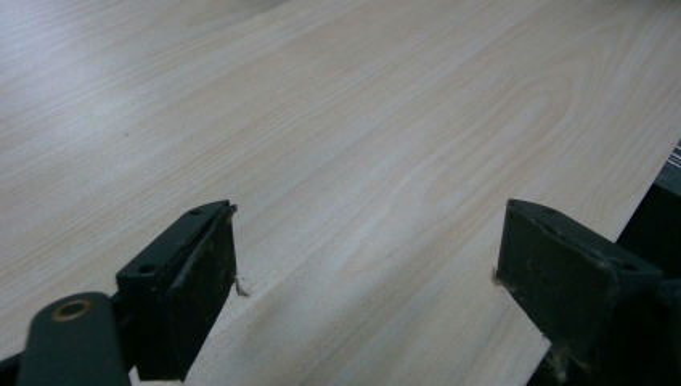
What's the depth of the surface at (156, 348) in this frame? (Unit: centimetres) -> 6.4 centimetres
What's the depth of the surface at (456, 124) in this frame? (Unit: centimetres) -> 17.4 centimetres
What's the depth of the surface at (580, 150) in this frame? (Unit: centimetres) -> 16.9 centimetres
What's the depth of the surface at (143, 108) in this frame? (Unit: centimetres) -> 17.0 centimetres
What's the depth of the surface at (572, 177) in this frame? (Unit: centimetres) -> 15.9 centimetres
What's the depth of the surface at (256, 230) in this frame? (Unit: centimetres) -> 13.7 centimetres
